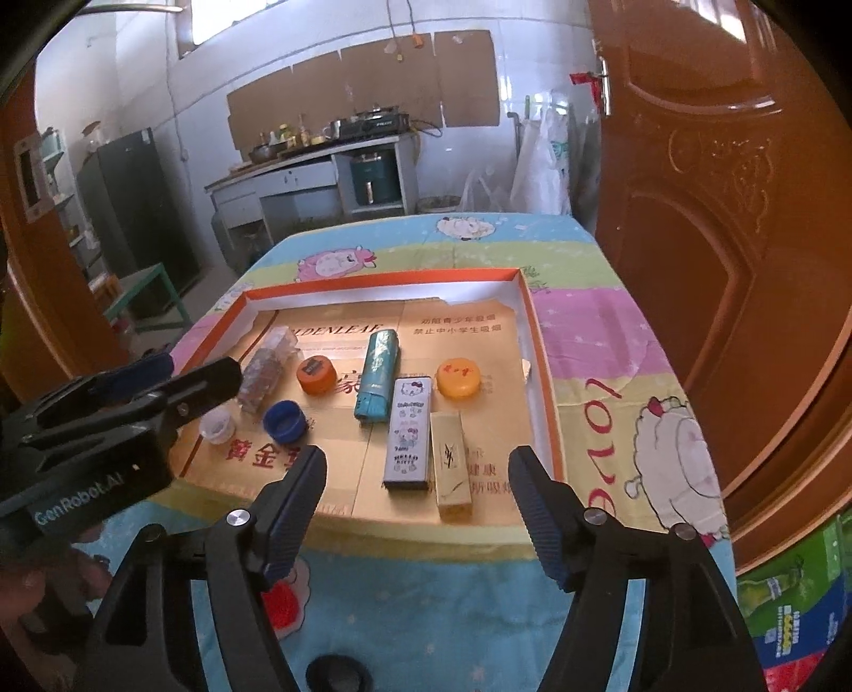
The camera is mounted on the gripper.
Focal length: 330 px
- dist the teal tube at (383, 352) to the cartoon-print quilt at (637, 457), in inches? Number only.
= 7.6
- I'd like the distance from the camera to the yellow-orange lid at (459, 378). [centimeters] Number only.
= 21.8
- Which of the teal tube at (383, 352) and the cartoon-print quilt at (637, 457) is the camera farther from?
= teal tube
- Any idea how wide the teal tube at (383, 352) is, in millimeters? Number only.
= 23
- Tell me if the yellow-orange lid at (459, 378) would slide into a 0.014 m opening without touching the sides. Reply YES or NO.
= NO
